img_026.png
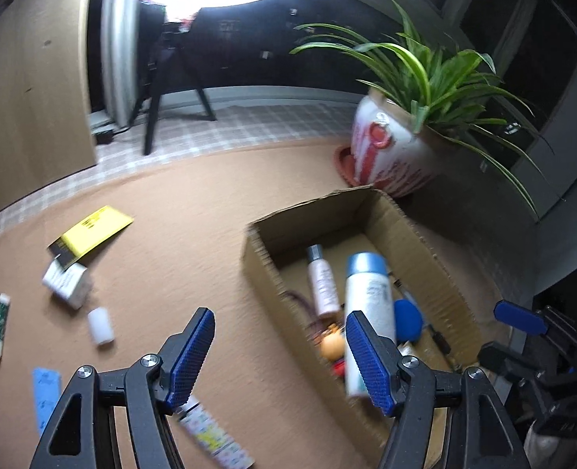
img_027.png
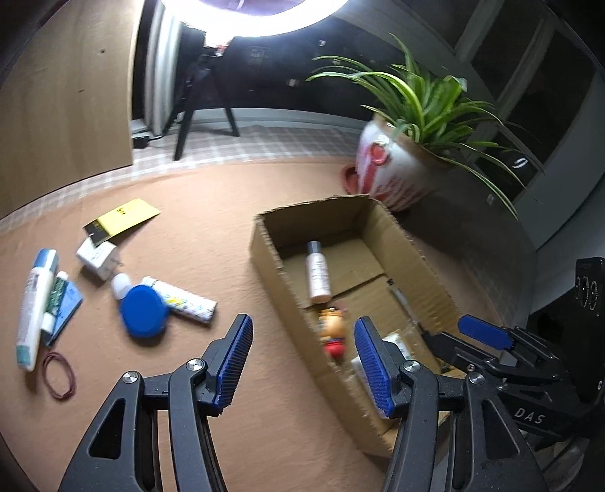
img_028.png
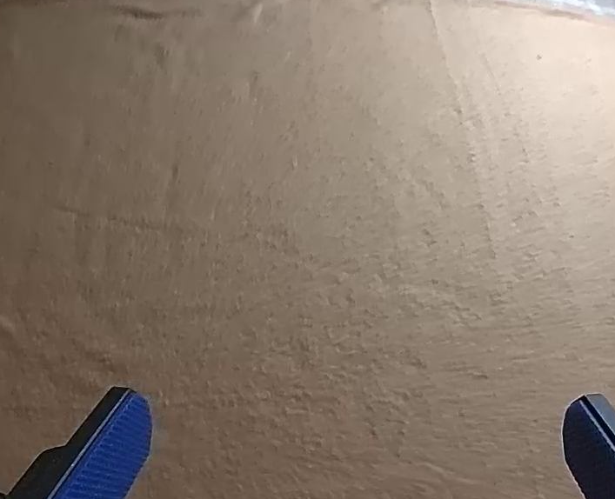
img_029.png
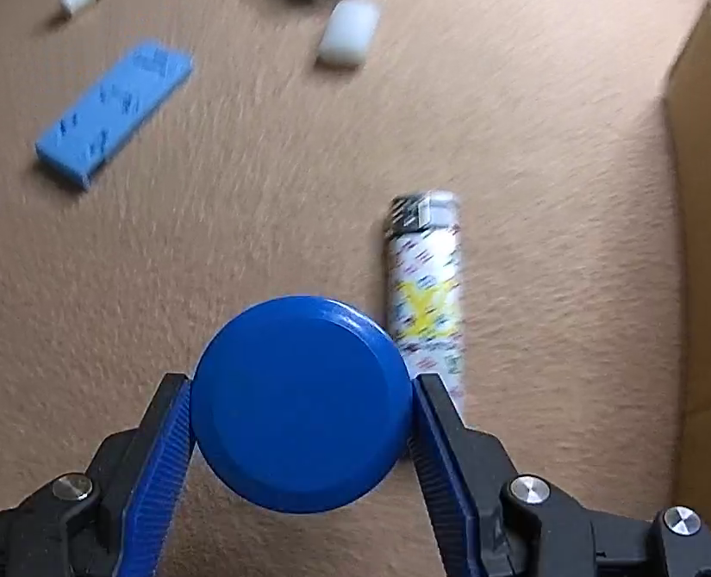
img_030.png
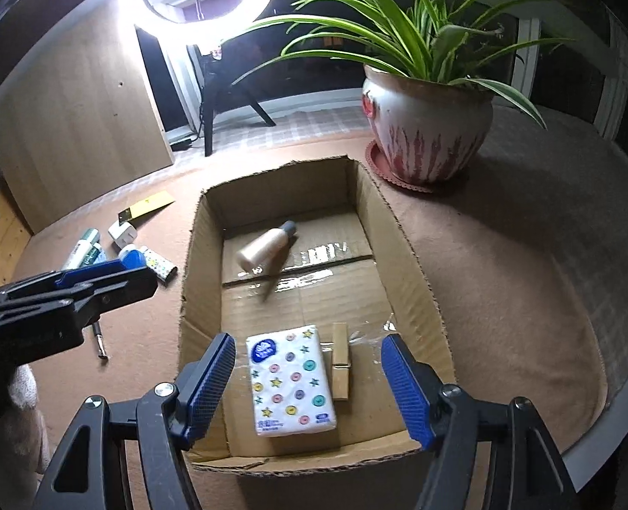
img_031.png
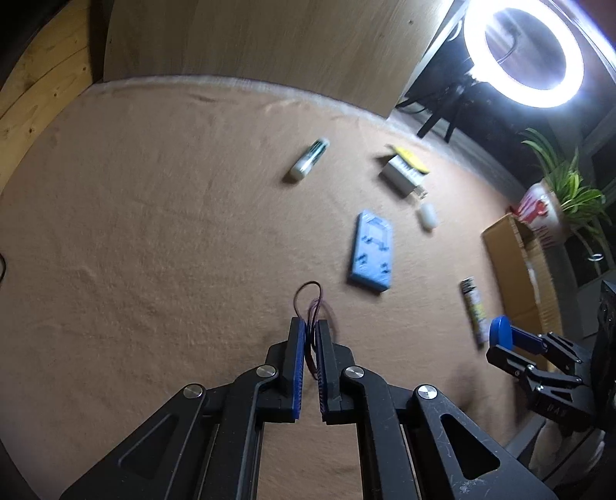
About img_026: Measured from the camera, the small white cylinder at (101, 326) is 152 millimetres away.
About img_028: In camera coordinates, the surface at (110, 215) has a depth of 279 millimetres.
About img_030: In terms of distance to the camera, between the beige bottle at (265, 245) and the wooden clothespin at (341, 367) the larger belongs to the beige bottle.
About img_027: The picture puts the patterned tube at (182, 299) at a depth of 200 millimetres.
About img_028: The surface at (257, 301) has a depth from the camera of 258 millimetres.
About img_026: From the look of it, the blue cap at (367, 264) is 235 millimetres from the camera.
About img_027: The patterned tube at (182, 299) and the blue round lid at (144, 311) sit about 41 millimetres from each other.
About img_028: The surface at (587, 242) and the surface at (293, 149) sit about 181 millimetres from each other.
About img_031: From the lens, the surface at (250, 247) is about 178 millimetres away.
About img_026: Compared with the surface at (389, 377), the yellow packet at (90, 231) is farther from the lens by 132 millimetres.
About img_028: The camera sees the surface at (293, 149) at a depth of 308 millimetres.
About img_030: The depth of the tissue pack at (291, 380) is 163 millimetres.
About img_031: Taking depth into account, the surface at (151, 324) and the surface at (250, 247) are 94 millimetres apart.
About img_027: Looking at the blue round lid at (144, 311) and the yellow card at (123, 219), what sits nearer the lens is the blue round lid.
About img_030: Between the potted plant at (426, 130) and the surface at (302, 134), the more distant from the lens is the surface at (302, 134).
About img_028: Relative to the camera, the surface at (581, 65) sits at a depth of 375 millimetres.
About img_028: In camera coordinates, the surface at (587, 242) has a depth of 284 millimetres.
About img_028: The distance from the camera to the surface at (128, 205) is 283 millimetres.
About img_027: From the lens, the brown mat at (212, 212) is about 283 millimetres away.
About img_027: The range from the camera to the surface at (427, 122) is 251 millimetres.
